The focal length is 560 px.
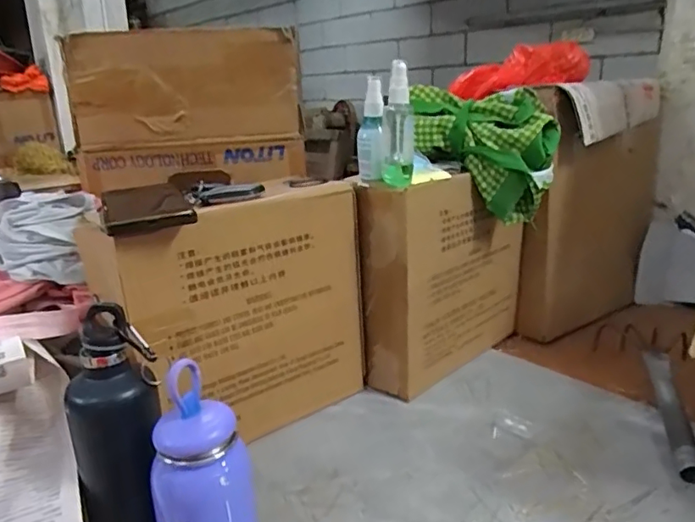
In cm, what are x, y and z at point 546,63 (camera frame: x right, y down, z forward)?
(29.5, -29.2, 82.9)

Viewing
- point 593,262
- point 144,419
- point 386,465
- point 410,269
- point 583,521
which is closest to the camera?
point 144,419

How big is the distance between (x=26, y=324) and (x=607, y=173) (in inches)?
32.69

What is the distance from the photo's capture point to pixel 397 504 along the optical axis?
1.766 ft

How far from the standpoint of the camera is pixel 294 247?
0.63 metres

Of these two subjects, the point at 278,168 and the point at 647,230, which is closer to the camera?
the point at 278,168

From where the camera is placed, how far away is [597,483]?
553 mm

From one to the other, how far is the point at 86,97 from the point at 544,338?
0.78m

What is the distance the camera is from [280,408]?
0.67m

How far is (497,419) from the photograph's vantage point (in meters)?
0.67

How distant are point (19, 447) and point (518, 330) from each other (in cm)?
70.6

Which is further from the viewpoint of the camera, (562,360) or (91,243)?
(562,360)

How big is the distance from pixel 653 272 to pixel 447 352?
50.9 cm

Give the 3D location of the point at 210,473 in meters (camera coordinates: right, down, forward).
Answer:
(-0.099, 0.154, 0.404)

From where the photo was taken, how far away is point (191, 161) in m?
0.82

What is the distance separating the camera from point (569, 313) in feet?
2.97

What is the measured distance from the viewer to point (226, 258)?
57.8 cm

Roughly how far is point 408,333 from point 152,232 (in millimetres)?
329

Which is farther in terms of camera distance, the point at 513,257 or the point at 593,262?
the point at 593,262

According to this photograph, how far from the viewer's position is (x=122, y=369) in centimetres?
44.5

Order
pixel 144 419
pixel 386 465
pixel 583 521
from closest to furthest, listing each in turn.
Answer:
pixel 144 419 → pixel 583 521 → pixel 386 465

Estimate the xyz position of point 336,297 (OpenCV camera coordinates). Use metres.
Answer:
(-0.013, 0.045, 0.685)

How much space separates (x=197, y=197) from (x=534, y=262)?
0.52 meters
